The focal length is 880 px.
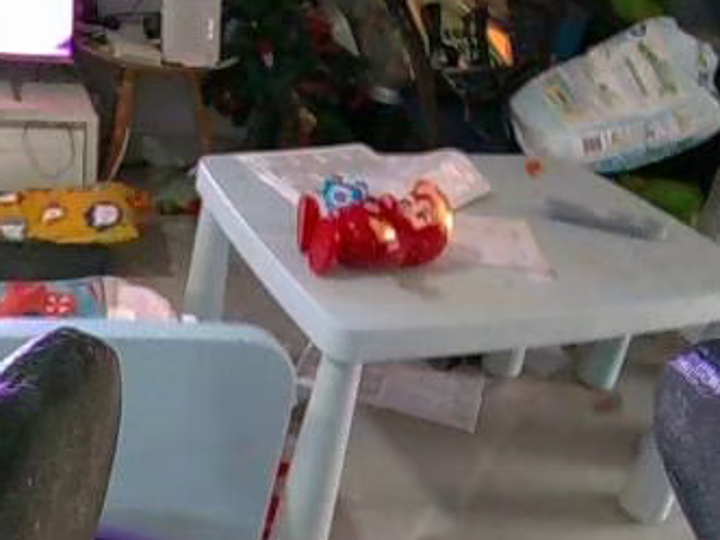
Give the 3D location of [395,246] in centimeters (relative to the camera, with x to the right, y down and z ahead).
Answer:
(4.1, -2.7, 103.7)

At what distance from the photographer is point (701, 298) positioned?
1.190 metres

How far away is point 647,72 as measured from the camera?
1.771m

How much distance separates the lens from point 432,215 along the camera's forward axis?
107.0 centimetres

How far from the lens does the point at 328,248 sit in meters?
1.014

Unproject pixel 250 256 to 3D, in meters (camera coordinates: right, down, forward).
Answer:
(-0.138, -0.016, 1.103)

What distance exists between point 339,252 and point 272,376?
45.6 centimetres

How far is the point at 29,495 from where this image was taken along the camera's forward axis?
0.224 feet

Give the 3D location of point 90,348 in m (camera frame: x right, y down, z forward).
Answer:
(-0.029, 0.008, 0.094)

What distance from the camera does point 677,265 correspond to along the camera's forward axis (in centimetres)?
126.6

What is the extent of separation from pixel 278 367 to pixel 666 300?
2.409ft

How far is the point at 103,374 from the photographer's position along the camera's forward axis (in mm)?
93

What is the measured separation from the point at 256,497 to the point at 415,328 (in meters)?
0.402

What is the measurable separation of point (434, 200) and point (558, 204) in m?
0.358

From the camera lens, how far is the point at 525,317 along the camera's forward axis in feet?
3.426

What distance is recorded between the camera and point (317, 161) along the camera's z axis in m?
1.349
